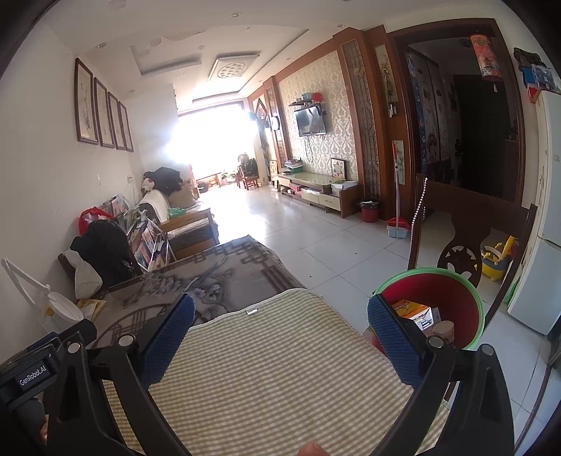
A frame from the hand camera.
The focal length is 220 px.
[INFO] viewer distance to the spot at pixel x=323, y=282 (m): 1.66
[INFO] range to the spot at pixel x=191, y=353 (m): 0.38
[INFO] the spot at pixel x=333, y=318-the spot at pixel x=222, y=139 closer to camera: spot at pixel x=333, y=318
[INFO] the spot at pixel x=132, y=170 camera depth (m): 2.31
[INFO] range to the spot at pixel x=180, y=182 (m): 3.26
[INFO] point-to-point distance the spot at pixel x=222, y=139–the spot at pixel x=323, y=282 (m): 4.47
[INFO] the spot at pixel x=400, y=128 range from camera (m): 1.77
[INFO] measured distance the spot at pixel x=180, y=182 to the spot at pixel x=400, y=128 (m): 3.27
